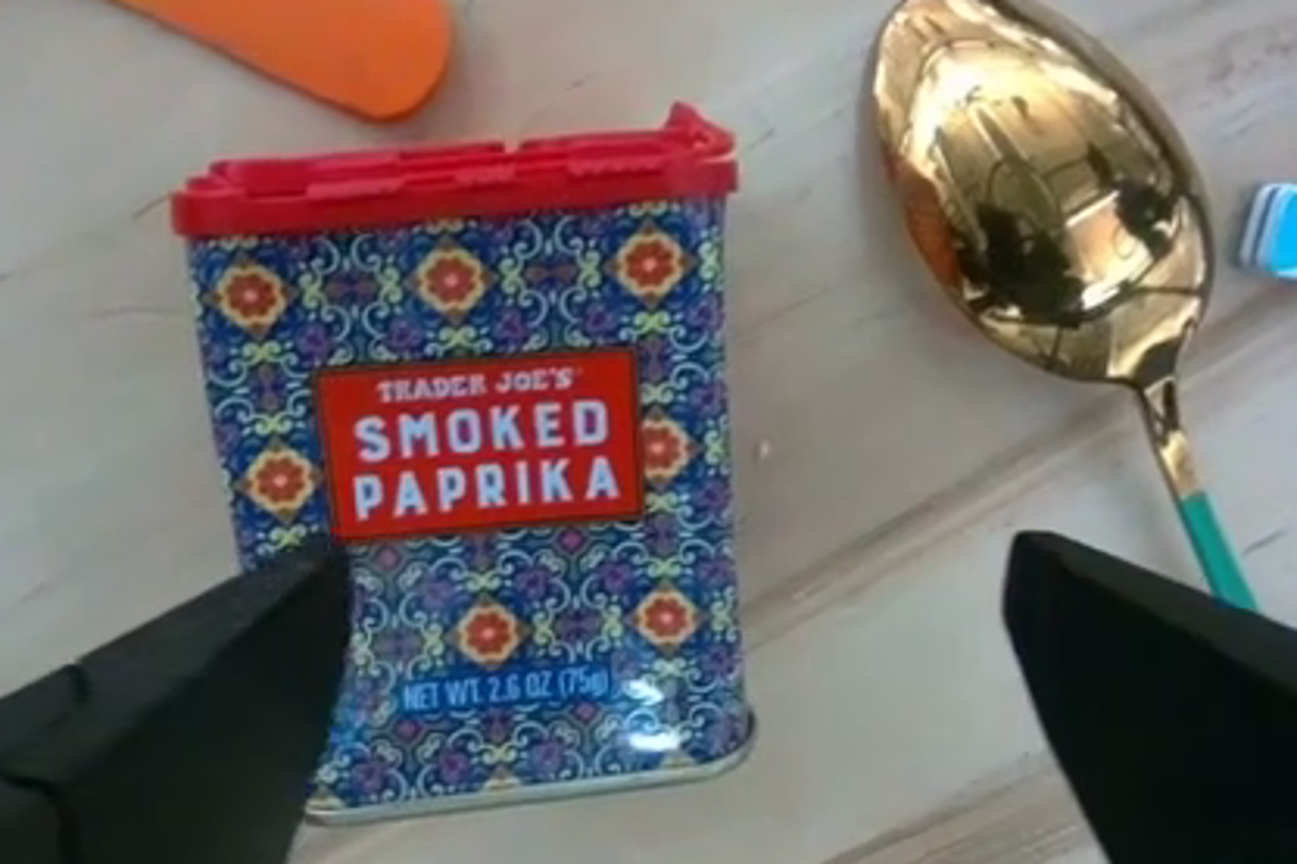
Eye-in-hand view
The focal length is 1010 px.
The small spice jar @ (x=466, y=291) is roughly 58 millimeters across.
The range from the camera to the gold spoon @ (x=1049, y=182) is 151 millimeters.
